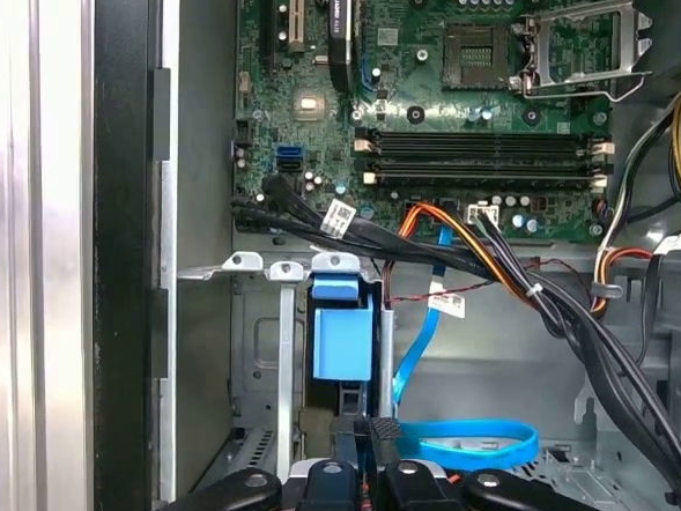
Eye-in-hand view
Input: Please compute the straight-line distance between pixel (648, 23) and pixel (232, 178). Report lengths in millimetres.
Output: roughly 266 millimetres
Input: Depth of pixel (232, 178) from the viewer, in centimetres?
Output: 30.3 centimetres or so.
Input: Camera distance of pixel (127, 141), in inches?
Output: The depth is 6.0 inches.
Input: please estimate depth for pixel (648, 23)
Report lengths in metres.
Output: Approximately 0.268 metres.
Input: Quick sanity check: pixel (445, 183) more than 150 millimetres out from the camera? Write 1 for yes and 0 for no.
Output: 1
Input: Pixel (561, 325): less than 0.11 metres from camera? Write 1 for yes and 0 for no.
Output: 0
